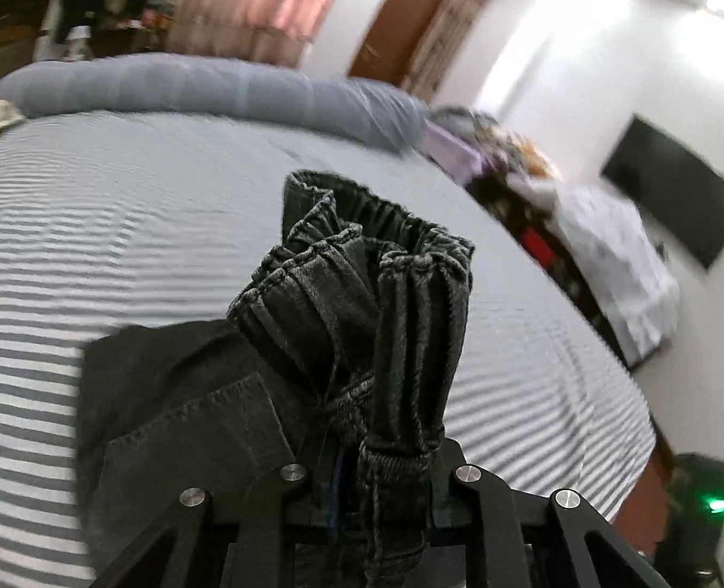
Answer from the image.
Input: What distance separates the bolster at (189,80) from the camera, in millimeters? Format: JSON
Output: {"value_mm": 661}
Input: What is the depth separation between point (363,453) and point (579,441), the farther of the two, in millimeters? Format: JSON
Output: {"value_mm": 263}
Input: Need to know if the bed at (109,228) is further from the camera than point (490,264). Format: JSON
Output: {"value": false}
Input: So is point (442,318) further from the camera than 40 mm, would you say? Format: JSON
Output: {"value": true}
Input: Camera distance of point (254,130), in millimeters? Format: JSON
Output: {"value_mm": 734}
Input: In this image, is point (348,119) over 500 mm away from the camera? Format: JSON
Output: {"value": true}
